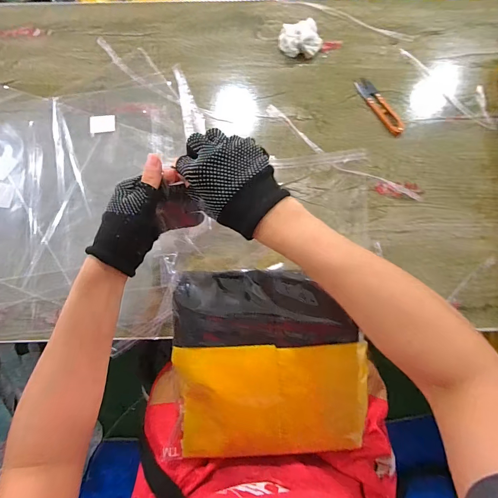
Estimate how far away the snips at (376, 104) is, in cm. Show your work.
Edge pixels: (358, 80), (401, 134)
Actual span ~ 11.3 cm
Span in pixels = sqrt((401 - 358)**2 + (134 - 80)**2) = 69 px
Focal length ~ 330 px
Distance from the camera = focal length * actual span / span in pixels = 330 * 11.3 / 69 = 54.0 cm
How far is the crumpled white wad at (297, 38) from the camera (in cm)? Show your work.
Edge pixels: (277, 41), (323, 41)
Actual span ~ 7.8 cm
Span in pixels = 323 - 277 = 46 px
Distance from the camera = focal length * actual span / span in pixels = 330 * 7.8 / 46 = 56.0 cm
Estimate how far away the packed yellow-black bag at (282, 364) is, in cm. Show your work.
Edge pixels: (171, 360), (367, 360)
Actual span ~ 23.3 cm
Span in pixels = 367 - 171 = 196 px
Distance from the camera = focal length * actual span / span in pixels = 330 * 23.3 / 196 = 39.2 cm
